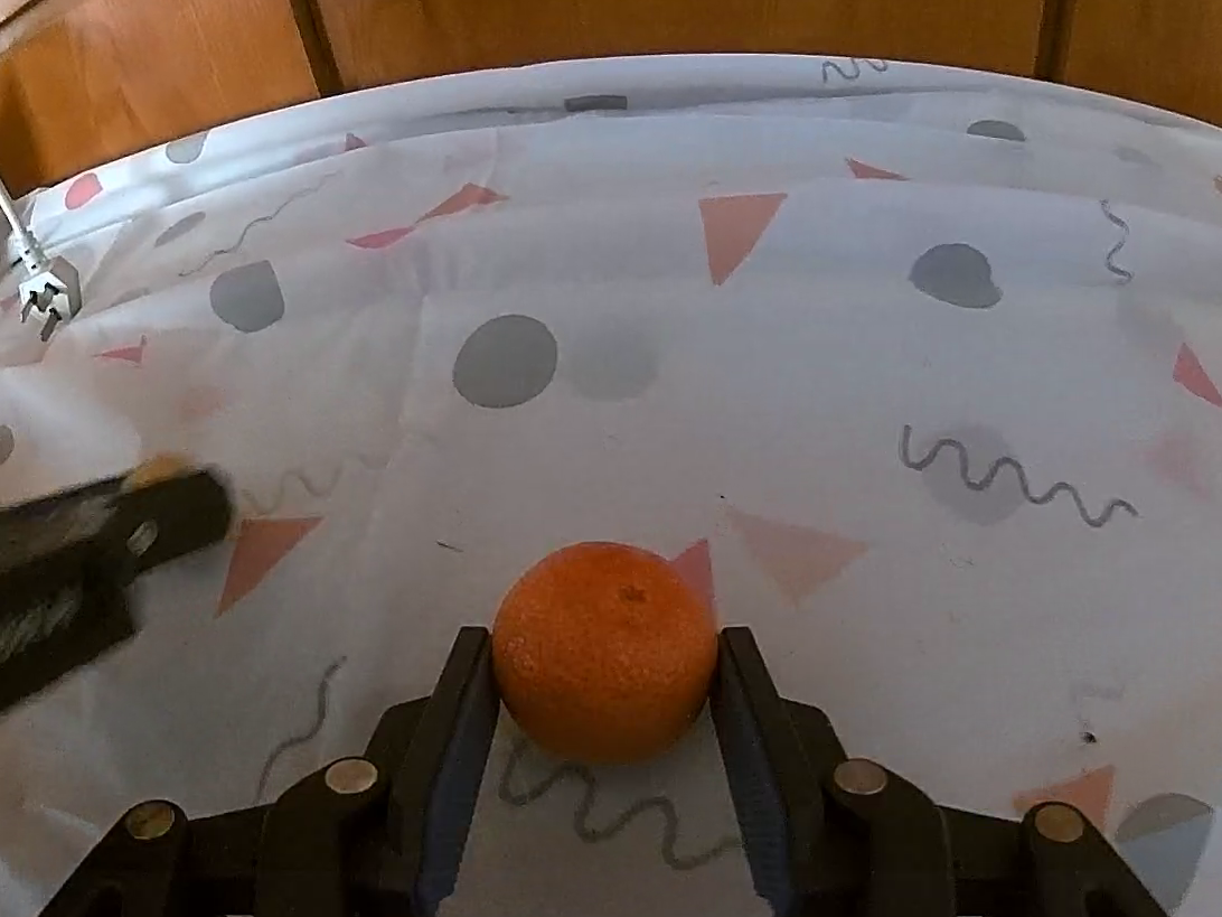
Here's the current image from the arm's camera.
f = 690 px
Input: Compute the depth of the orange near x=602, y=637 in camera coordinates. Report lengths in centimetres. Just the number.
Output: 10.0
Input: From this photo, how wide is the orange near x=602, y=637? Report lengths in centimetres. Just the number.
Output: 3.5
